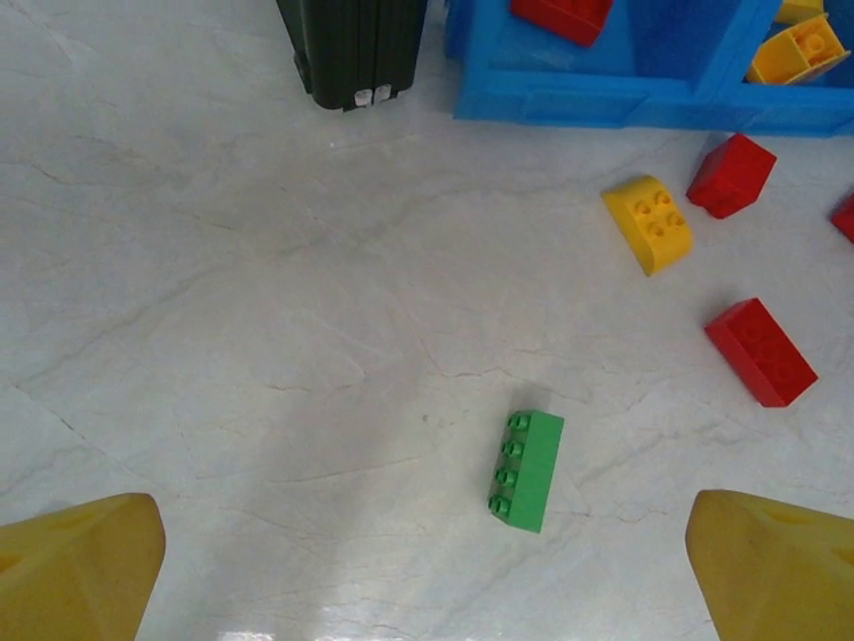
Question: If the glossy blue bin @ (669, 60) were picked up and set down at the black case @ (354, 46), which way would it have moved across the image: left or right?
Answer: Left

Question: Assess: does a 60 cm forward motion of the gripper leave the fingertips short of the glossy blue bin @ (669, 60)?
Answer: No

